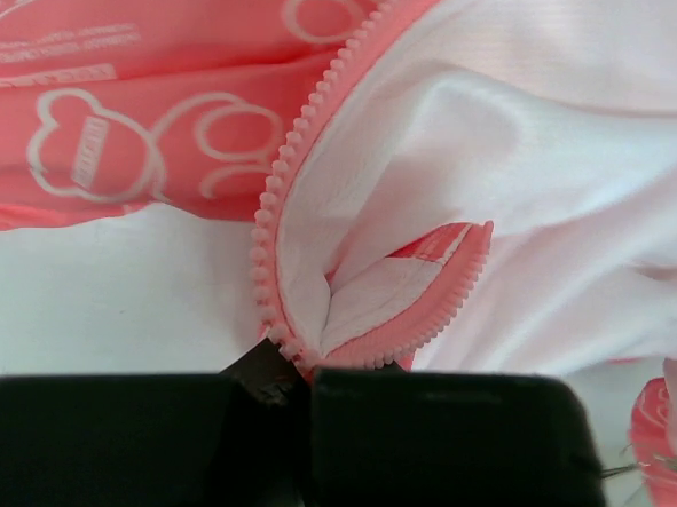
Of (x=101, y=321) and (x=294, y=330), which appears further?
(x=101, y=321)

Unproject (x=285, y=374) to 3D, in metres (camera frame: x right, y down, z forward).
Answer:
(-0.009, 0.021, 0.080)

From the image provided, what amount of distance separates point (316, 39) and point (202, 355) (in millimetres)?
169

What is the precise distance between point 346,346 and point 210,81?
0.121 meters

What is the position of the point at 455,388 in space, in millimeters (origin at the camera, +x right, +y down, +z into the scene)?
(9, 10, 33)

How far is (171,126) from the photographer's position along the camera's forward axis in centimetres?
16.9

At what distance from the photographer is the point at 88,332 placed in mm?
212

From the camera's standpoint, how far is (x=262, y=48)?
0.170 metres

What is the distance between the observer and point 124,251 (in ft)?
0.649

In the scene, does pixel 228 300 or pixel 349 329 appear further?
pixel 228 300

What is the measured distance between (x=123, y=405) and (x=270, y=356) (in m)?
0.058

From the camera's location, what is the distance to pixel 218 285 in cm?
22.5

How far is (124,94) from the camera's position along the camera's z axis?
163mm

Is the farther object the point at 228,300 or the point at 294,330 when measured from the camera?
the point at 228,300

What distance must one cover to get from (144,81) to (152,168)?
3.2cm

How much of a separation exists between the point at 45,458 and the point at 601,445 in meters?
0.685

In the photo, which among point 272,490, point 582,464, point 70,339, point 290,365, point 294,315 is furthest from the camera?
point 70,339

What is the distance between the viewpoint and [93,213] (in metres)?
0.181

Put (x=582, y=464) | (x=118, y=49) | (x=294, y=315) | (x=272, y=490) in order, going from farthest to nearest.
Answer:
(x=118, y=49), (x=294, y=315), (x=272, y=490), (x=582, y=464)

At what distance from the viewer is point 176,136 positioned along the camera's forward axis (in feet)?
0.562

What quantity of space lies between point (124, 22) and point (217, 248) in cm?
10.0

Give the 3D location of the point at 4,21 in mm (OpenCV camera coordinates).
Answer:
(-105, -73, 142)

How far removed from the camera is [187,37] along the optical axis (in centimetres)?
16.0
